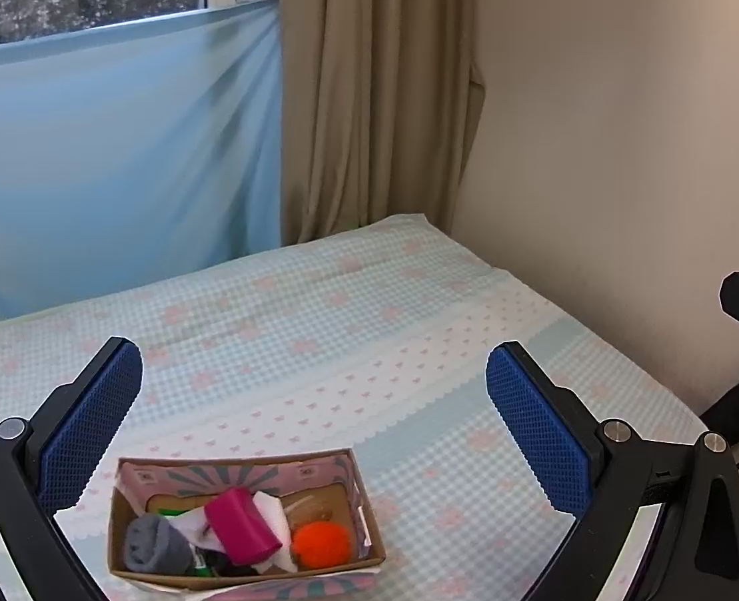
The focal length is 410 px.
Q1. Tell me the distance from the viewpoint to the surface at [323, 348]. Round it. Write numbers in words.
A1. Eighty-four centimetres

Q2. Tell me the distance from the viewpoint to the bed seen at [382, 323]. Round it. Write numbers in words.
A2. Ninety centimetres

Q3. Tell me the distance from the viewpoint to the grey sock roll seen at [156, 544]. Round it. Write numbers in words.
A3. Thirty-seven centimetres

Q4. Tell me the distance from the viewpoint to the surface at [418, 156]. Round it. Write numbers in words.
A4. One hundred fifteen centimetres

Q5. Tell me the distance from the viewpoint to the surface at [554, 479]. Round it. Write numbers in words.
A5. Eight centimetres

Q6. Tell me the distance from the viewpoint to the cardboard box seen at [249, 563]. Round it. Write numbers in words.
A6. Forty-three centimetres

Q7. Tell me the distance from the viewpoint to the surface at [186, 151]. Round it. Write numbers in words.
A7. Ninety-three centimetres

